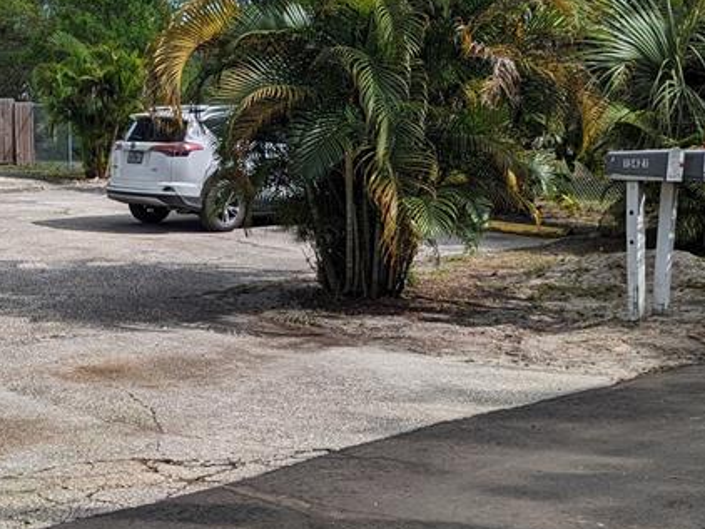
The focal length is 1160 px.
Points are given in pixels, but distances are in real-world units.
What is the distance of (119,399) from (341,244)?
3800mm

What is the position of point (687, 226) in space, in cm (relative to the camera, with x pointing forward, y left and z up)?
(1365, -363, 45)

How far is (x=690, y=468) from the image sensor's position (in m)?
5.62

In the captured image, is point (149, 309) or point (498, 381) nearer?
point (498, 381)

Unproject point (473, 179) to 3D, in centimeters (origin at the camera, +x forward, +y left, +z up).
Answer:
(957, -95, 69)

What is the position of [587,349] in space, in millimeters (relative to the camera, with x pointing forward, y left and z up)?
(8742, -1638, -597)

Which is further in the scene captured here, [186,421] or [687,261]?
[687,261]

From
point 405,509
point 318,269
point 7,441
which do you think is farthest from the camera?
point 318,269

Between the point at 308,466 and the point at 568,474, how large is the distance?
45.7 inches

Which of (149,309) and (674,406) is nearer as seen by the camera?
(674,406)

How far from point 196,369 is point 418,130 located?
9.11ft

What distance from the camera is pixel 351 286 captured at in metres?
10.2

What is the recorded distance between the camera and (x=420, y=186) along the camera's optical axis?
30.4 ft

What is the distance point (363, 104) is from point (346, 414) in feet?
10.3

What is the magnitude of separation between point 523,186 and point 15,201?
39.2ft

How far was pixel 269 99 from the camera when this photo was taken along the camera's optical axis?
29.8 ft

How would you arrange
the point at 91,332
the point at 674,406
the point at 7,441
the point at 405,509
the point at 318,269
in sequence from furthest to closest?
the point at 318,269 > the point at 91,332 > the point at 674,406 > the point at 7,441 > the point at 405,509

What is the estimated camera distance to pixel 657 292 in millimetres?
9986

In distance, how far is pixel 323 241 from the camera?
10.1 m

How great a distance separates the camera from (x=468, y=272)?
12.4 meters

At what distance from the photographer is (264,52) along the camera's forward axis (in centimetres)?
933

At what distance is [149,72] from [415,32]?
6.90 feet

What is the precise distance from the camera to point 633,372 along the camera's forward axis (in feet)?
26.4
